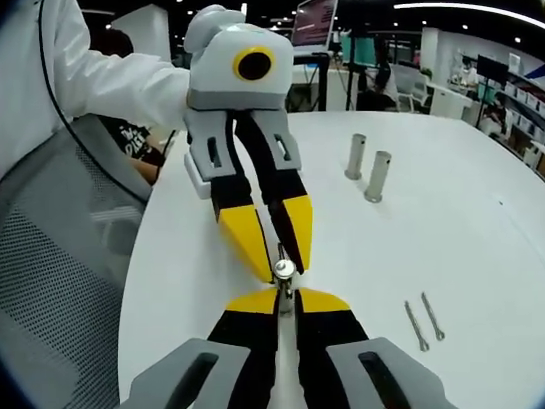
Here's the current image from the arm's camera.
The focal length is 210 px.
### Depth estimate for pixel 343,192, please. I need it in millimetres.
271 millimetres

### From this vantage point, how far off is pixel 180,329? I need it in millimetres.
142 millimetres

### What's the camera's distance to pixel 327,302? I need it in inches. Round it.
4 inches

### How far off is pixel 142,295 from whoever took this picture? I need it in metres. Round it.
0.16 metres

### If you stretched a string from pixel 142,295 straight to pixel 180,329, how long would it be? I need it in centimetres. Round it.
6 centimetres

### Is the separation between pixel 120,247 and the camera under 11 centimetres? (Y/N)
N

